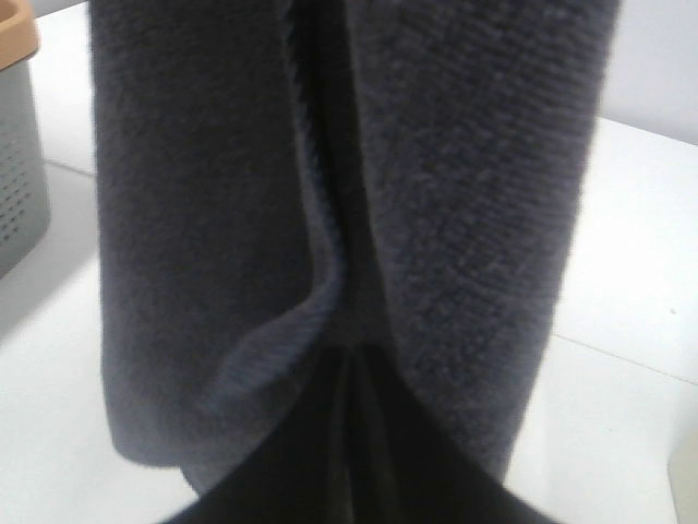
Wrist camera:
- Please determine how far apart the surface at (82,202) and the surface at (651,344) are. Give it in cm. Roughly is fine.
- 51 centimetres
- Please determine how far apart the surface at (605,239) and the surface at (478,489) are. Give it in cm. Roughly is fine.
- 58 centimetres
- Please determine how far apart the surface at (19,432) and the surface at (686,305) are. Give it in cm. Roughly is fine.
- 56 centimetres
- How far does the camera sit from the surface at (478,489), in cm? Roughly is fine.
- 7 centimetres
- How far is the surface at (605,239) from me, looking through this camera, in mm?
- 586 millimetres
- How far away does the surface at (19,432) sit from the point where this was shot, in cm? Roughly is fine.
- 33 centimetres
